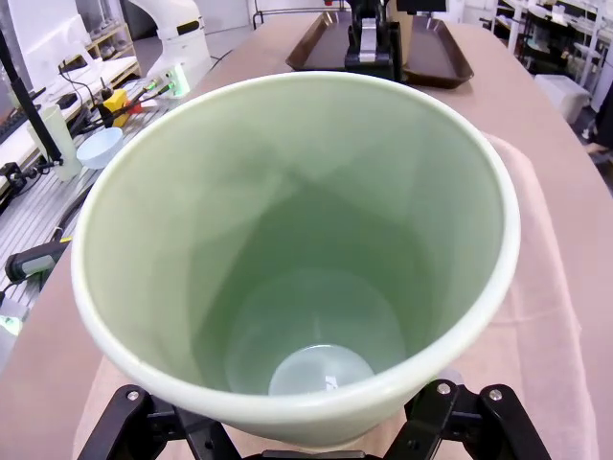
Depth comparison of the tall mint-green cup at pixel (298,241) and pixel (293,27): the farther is pixel (293,27).
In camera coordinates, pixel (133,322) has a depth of 8.2 centimeters.
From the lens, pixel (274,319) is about 16.4 centimeters away.
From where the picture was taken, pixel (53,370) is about 21.4 centimeters away.
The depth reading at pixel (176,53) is 71.7 centimeters.
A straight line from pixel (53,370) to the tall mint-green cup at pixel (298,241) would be 24.0 centimeters long.
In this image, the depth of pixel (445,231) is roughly 10.0 centimeters.
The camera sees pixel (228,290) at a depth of 14.1 centimeters.
